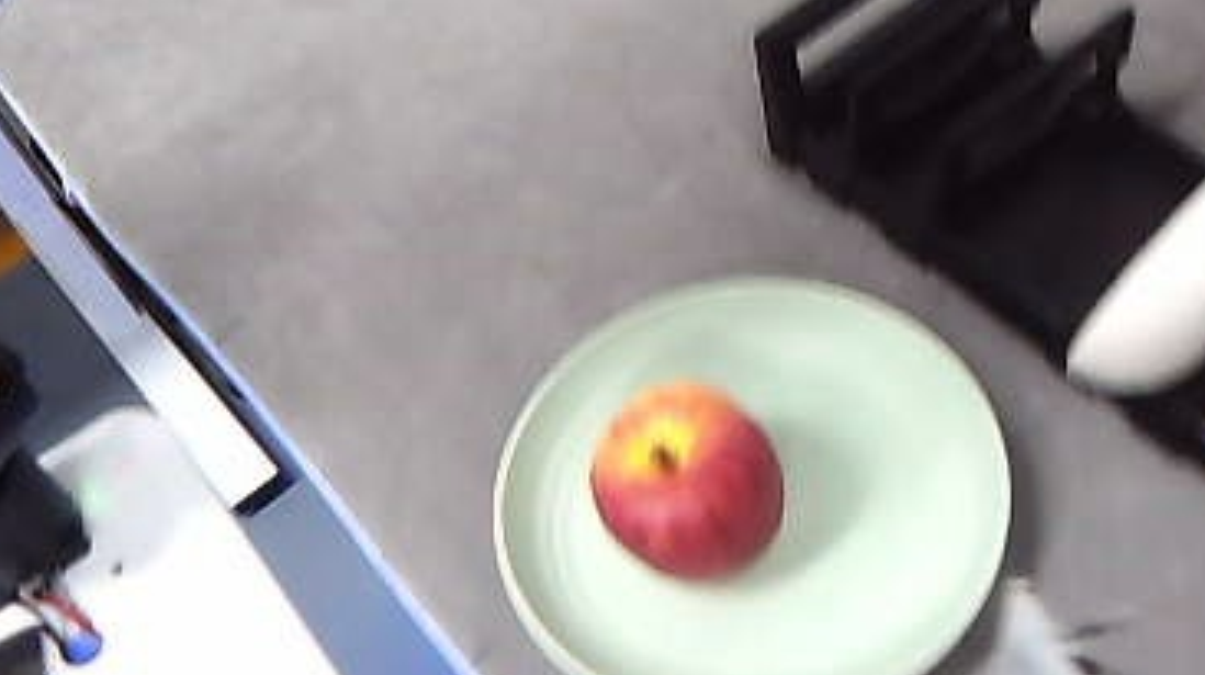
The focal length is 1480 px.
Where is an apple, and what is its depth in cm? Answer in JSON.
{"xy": [683, 479], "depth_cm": 54.0}
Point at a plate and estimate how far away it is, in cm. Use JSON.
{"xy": [880, 452], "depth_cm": 59.7}
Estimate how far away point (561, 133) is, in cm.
73.6
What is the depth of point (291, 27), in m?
0.821
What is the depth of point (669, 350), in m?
0.643
